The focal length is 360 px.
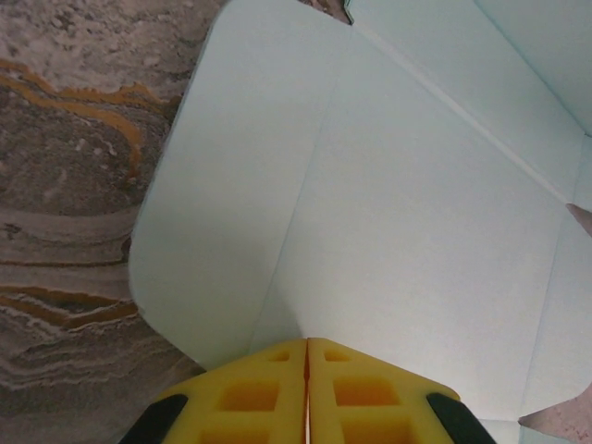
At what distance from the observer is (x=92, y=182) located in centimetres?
6.9

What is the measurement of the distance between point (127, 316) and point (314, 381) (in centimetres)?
4.0

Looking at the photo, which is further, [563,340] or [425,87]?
[563,340]

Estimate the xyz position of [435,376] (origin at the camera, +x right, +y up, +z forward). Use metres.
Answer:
(0.047, -0.054, 0.125)

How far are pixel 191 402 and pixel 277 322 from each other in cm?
3.3

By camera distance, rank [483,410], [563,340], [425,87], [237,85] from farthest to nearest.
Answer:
[563,340] > [483,410] > [425,87] > [237,85]

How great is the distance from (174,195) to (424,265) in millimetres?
82

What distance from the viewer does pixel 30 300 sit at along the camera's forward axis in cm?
6.5

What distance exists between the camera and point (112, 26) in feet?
0.228

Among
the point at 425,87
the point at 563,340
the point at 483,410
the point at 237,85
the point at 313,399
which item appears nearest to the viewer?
the point at 313,399

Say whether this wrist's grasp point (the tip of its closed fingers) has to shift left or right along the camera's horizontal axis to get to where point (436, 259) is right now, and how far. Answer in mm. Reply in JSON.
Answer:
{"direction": "right", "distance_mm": 44}

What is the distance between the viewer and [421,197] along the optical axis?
0.117 meters

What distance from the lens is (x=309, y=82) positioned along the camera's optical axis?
0.305 feet

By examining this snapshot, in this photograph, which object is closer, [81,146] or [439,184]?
[81,146]

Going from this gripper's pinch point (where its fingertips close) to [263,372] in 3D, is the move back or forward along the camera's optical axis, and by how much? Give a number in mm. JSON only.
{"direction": "back", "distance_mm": 21}

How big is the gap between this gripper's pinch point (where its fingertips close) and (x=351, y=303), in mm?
21

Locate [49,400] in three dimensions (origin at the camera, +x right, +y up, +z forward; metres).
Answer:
(-0.047, -0.033, 0.067)

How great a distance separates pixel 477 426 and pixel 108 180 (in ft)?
0.253

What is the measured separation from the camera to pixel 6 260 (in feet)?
0.207

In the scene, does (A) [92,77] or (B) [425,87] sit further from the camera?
(B) [425,87]

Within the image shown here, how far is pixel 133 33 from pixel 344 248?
0.070 metres

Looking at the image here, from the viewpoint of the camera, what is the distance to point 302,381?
0.068m

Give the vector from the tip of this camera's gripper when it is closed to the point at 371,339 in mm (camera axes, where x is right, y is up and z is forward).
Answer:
(20, 0, 15)

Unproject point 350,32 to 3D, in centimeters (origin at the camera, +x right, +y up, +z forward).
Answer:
(1.4, 5.2, 9.9)

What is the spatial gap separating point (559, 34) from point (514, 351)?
0.125m

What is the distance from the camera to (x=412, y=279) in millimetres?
116

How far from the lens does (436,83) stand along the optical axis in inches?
4.66
